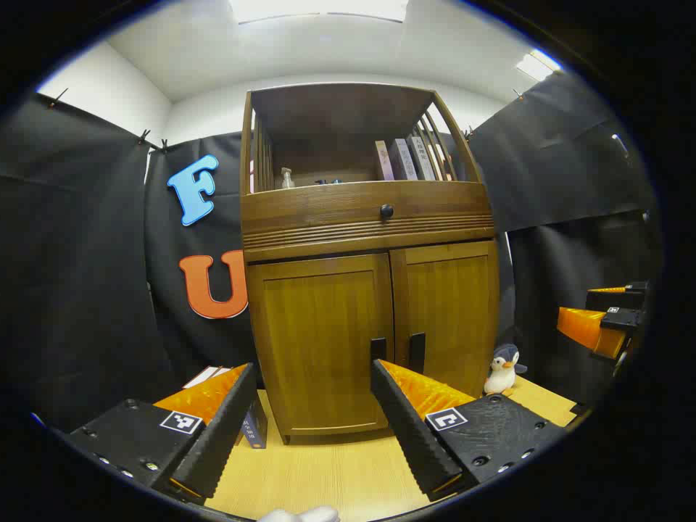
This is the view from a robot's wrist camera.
<question>How far does the camera sit from the brown wooden shoe cabinet located at (362, 289)?
[A] 418 mm
[B] 265 mm</question>
<answer>[A] 418 mm</answer>
<question>Is the gap between the camera and the small bottle located at (287, 178) smaller than 300 mm?
[A] No
[B] Yes</question>
<answer>[A] No</answer>
<question>If you measured straight from the spot at pixel (443, 193) to the brown wooden shoe cabinet located at (362, 289) with a ruler, what would you get?
[A] 527 mm
[B] 153 mm
[C] 284 mm</question>
<answer>[C] 284 mm</answer>
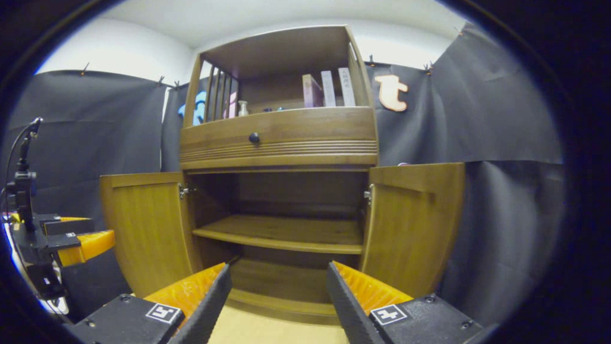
<question>How far does the camera sit from the cabinet located at (278, 140)?
[A] 117 mm
[B] 68 mm
[C] 339 mm
[D] 199 mm</question>
<answer>[C] 339 mm</answer>
<question>Is the gap between the camera and the spot at pixel (356, 295) smaller than 200 mm?
[A] No
[B] Yes</question>
<answer>[B] Yes</answer>
<question>If you measured straight from the spot at pixel (119, 158) to the spot at pixel (362, 318) with a ruler, what would you get?
[A] 1074 mm
[B] 4196 mm
[C] 543 mm
[D] 2123 mm</question>
<answer>[A] 1074 mm</answer>
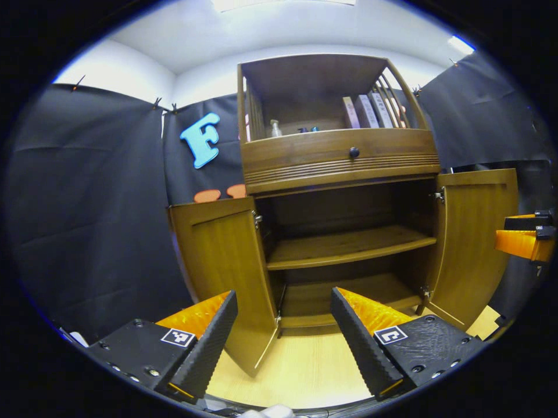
<question>How far does the camera sit from the wooden shoe cabinet located at (340, 169)?
[A] 408 mm
[B] 807 mm
[C] 574 mm
[D] 290 mm</question>
<answer>[A] 408 mm</answer>
<question>Is the gap between the camera and the small bottle located at (275, 128) smaller than 2000 mm?
[A] No
[B] Yes</question>
<answer>[B] Yes</answer>
<question>If you measured straight from the wooden shoe cabinet located at (340, 169) to the small bottle located at (275, 128) with a ruler, what would you get?
[A] 305 mm
[B] 826 mm
[C] 1358 mm
[D] 502 mm</question>
<answer>[D] 502 mm</answer>
